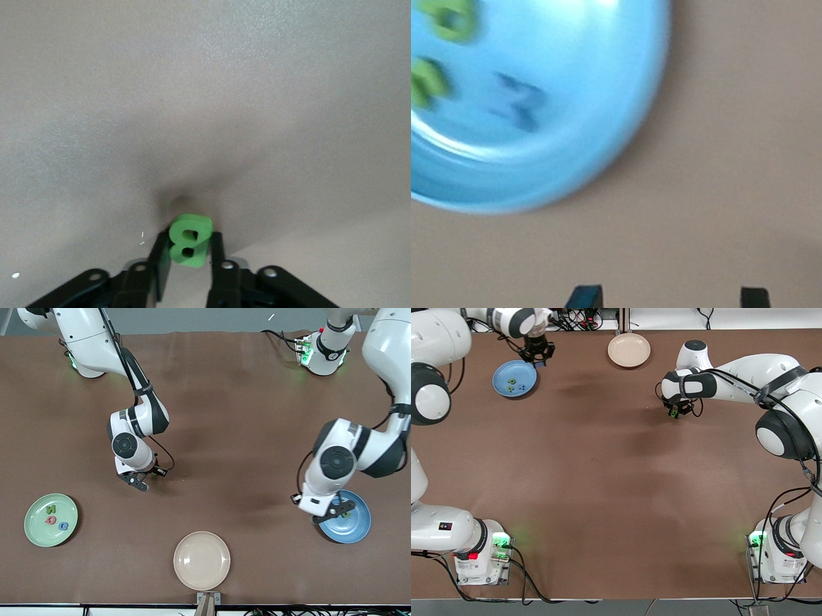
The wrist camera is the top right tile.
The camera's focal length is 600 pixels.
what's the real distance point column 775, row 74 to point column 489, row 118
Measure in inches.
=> 5.9
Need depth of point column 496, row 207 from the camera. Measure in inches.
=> 12.1
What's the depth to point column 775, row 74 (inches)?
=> 11.0
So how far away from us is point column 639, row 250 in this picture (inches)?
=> 12.4
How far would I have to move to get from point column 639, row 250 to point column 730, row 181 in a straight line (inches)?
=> 2.4
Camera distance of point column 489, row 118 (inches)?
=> 12.8
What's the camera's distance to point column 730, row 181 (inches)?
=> 11.6
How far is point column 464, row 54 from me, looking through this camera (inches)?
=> 12.8
